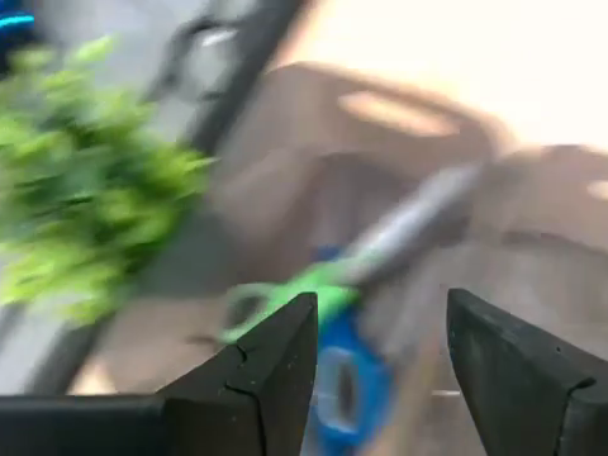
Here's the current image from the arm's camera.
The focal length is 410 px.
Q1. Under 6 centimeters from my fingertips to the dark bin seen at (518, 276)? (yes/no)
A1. no

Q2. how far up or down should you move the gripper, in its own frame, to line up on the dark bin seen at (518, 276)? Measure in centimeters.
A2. down: 5 centimeters

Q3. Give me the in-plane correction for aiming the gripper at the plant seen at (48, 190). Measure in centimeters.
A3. left: 13 centimeters, up: 1 centimeter

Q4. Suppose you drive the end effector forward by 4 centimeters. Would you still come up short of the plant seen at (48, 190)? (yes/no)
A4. yes

